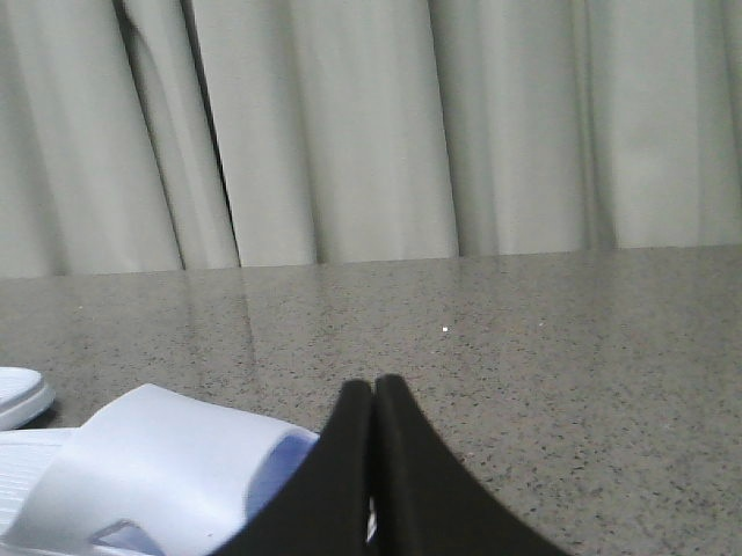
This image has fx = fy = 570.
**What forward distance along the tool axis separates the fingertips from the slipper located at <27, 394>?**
21.0 centimetres

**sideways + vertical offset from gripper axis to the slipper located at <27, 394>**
Left: 21.4 centimetres, then down: 12.9 centimetres

